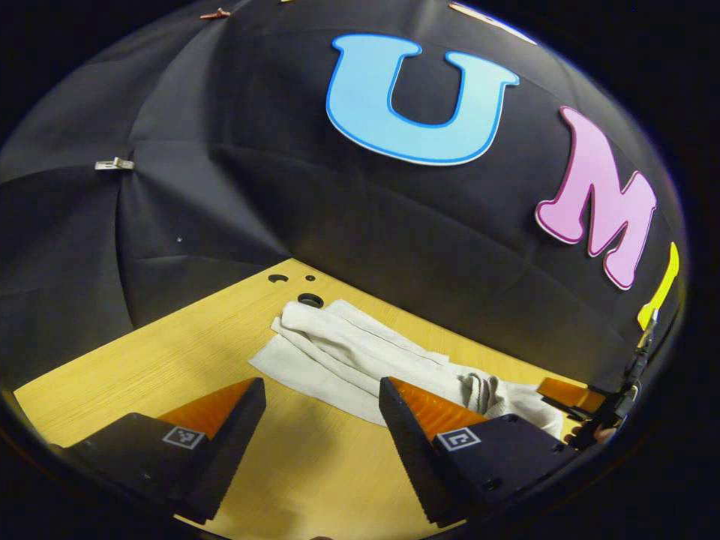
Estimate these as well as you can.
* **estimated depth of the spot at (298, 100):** 0.317 m
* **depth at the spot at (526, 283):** 0.382 m
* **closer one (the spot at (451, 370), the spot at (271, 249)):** the spot at (451, 370)
